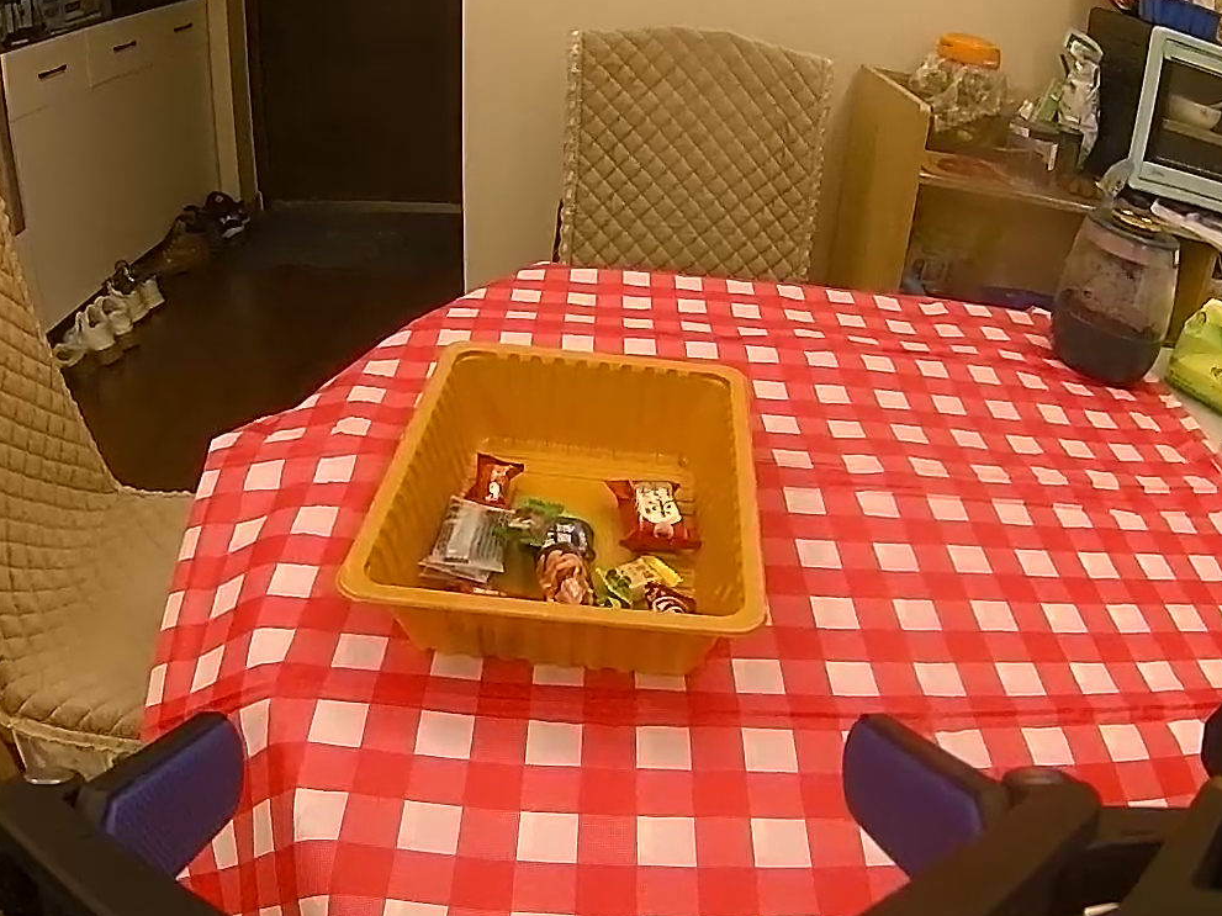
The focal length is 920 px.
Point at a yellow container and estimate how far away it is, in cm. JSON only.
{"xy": [585, 422], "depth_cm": 67.4}
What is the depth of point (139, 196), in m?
2.71
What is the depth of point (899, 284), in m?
1.36
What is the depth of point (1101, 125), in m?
1.33
